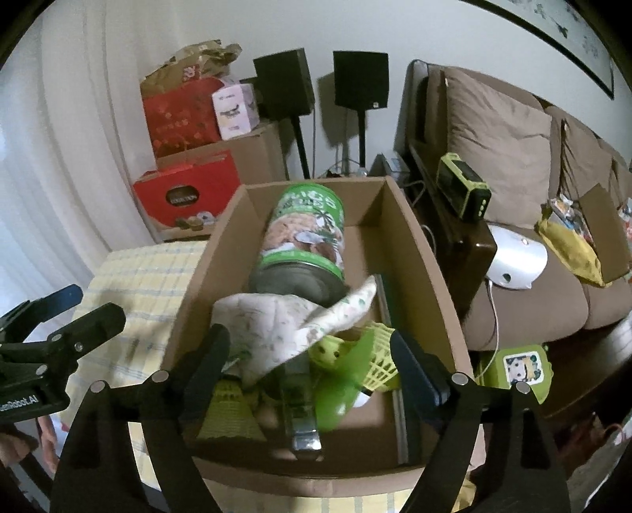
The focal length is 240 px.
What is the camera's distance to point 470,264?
378 mm

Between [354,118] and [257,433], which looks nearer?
[257,433]

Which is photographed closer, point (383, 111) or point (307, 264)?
point (307, 264)

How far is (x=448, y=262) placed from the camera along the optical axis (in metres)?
0.42

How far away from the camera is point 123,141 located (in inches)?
17.69

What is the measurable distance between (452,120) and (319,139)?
51.2 cm

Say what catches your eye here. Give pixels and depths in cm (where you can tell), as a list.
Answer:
- green-labelled can (306, 241): 22.2 cm
- brown sofa (509, 134)
- patterned oven mitt (276, 328): 18.9 cm

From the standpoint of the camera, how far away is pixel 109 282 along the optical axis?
0.35m

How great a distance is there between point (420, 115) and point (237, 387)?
37.43 inches

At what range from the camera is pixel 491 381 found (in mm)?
434

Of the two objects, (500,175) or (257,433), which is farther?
(500,175)

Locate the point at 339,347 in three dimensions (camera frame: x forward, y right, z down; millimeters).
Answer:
(219, 29, 79)

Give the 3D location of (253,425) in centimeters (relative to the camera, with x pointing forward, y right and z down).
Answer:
(15.7, -4.3, 12.7)

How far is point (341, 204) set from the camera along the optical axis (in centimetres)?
30.6

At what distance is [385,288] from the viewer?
10.96 inches

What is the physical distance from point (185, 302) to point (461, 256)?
434mm

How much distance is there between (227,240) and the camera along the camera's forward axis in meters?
0.27

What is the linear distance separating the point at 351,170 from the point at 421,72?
20.25 inches
